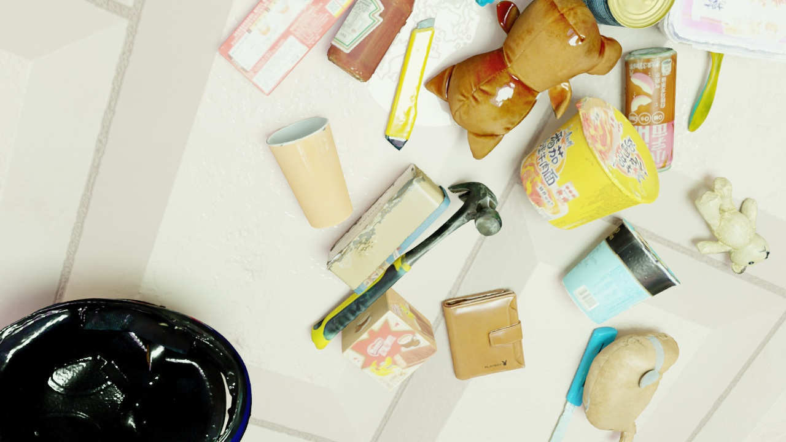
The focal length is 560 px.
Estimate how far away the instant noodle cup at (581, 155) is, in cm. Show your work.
Edges: (545, 219), (635, 128)
True size across the line of sight: about 15.4 cm
Size in pixels = sqrt((635 - 545)^2 + (219 - 128)^2) = 128 px
Distance from the camera = focal length * true size / size in pixels = 560 * 15.4 / 128 = 67.4 cm
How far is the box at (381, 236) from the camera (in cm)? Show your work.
Edges: (433, 182), (340, 279)
True size across the line of sight: about 17.1 cm
Size in pixels = sqrt((433 - 340)^2 + (279 - 182)^2) = 134 px
Distance from the camera = focal length * true size / size in pixels = 560 * 17.1 / 134 = 71.5 cm
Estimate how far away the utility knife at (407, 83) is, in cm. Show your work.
Edges: (427, 18), (396, 148)
True size across the line of sight: about 16.3 cm
Size in pixels = sqrt((427 - 396)^2 + (148 - 18)^2) = 134 px
Distance from the camera = focal length * true size / size in pixels = 560 * 16.3 / 134 = 68.1 cm
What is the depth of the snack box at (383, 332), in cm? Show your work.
Edges: (358, 367), (420, 312)
True size across the line of sight: about 11.5 cm
Size in pixels = sqrt((420 - 358)^2 + (367 - 312)^2) = 83 px
Distance from the camera = focal length * true size / size in pixels = 560 * 11.5 / 83 = 77.6 cm
